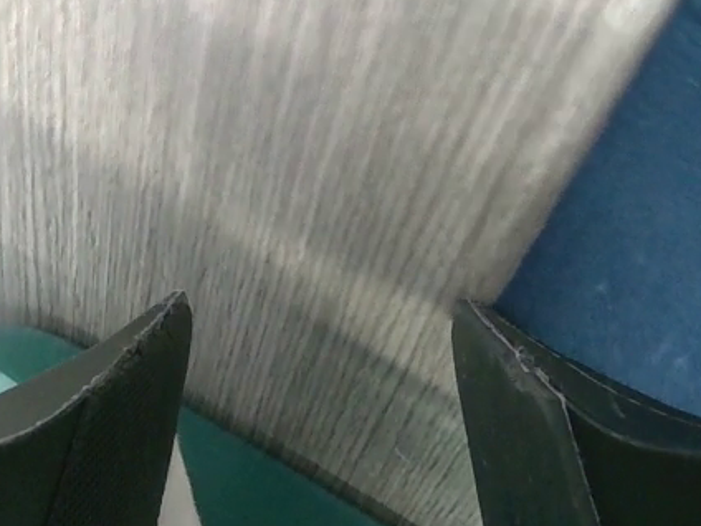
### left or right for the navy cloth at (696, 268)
right

